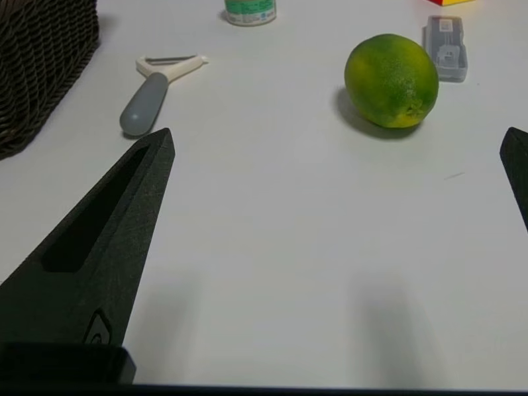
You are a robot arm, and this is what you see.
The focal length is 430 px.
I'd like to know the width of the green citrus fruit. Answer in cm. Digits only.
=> 6.7
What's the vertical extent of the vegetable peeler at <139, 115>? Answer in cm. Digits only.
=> 1.8
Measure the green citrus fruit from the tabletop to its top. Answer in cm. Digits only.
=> 6.5
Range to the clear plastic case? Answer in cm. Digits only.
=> 43.2
